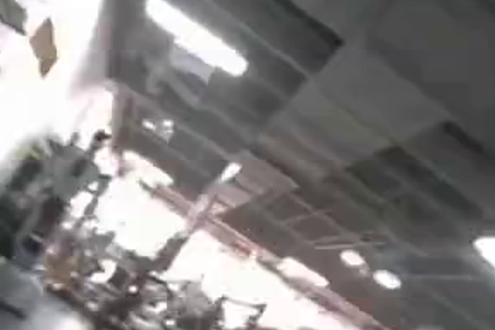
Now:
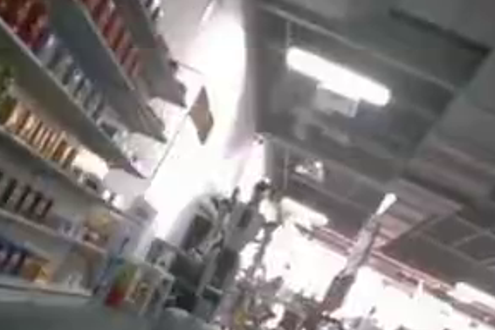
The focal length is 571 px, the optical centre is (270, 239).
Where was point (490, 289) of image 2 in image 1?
[315, 266]
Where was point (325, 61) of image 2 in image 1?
[186, 17]
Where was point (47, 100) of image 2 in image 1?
out of view
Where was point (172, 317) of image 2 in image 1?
out of view
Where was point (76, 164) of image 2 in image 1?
out of view
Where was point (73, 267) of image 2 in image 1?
out of view
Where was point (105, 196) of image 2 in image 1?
out of view
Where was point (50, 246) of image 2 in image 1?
out of view
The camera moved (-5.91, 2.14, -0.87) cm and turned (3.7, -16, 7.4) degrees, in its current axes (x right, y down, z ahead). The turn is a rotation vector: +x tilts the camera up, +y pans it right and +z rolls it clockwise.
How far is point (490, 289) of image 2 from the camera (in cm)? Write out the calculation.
Same point in image 1: (315, 266)
Lens distortion: small
With the camera's turn undone = (315, 266) rotated by (-3.7, 16, -7.4) degrees = (490, 289)
Disparity in x = 490 - 490 = 0 px, too small to triangulate
Depth ≈ 898.1 cm
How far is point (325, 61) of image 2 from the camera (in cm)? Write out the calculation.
Same point in image 1: (186, 17)
Lens distortion: small
With the camera's turn undone = (186, 17) rotated by (-3.7, 16, -7.4) degrees = (321, 62)
Disparity in x = 321 - 325 = -4 px, too small to triangulate
Depth ≈ 707.5 cm
